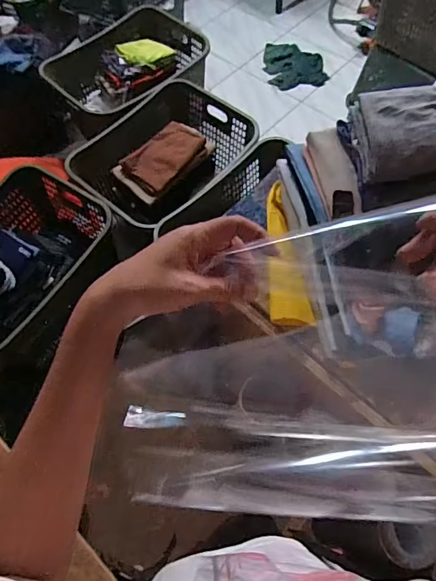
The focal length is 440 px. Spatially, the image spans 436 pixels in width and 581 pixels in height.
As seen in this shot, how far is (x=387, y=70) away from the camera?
1.91m

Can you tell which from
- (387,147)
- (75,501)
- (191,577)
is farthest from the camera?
(387,147)

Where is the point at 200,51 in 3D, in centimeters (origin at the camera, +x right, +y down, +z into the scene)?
(-6.6, -91.7, 167.6)

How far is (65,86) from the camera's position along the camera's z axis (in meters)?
1.63

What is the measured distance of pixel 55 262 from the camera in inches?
49.48

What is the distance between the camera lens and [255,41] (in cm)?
234.5

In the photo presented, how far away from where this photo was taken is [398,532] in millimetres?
607

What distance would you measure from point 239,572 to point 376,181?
1.642ft

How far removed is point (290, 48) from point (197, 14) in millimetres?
662

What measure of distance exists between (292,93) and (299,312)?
1785 millimetres

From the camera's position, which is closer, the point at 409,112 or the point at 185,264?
the point at 185,264

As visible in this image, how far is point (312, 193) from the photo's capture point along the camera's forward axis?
26.26 inches

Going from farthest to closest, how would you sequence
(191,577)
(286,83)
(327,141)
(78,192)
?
(286,83) > (78,192) > (327,141) > (191,577)

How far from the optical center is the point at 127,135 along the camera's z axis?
148.8 centimetres

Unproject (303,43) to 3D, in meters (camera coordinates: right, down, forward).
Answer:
(0.448, -1.295, 2.292)

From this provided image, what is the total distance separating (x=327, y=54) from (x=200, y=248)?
7.485 feet

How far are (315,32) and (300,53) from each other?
0.28 metres

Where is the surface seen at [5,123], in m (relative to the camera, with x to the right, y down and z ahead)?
(-0.898, -0.705, 1.845)

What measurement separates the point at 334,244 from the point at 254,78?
6.116ft

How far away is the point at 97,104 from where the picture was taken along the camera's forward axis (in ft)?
5.50

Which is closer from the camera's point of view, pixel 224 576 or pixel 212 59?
pixel 224 576

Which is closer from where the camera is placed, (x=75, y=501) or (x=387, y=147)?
(x=75, y=501)

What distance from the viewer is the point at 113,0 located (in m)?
2.04
